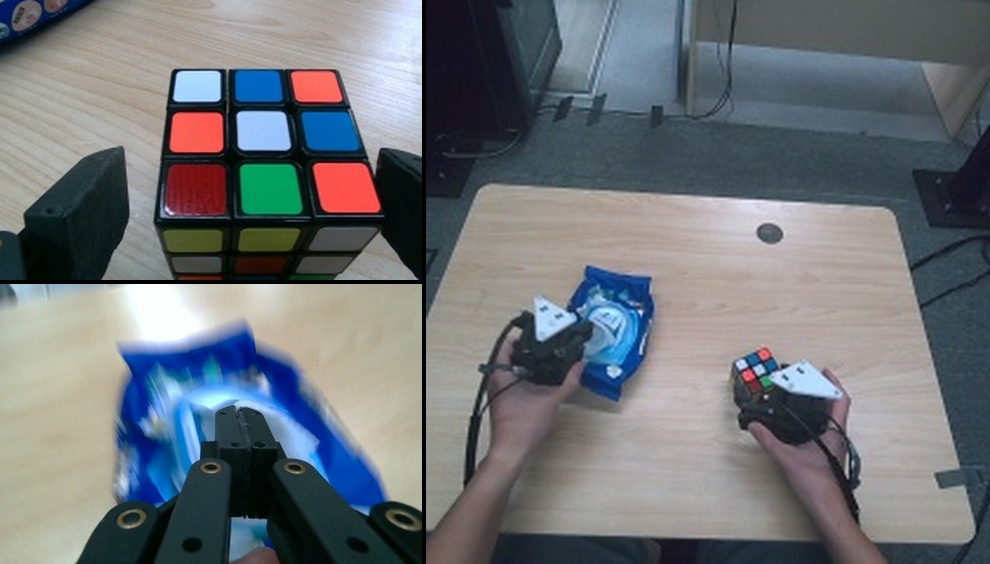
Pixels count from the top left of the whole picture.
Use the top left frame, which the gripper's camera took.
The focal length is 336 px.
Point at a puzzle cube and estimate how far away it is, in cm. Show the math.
Pixel: (262, 169)
Endpoints: (159, 179), (372, 179)
Size in the image = 372 − 159 = 213 px
True size ≈ 4.7 cm
Distance from the camera = focal length × true size ÷ size in the image = 336 × 4.7 ÷ 213 = 7.4 cm
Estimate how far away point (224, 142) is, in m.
0.079
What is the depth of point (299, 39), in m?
0.218
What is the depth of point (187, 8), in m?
0.239
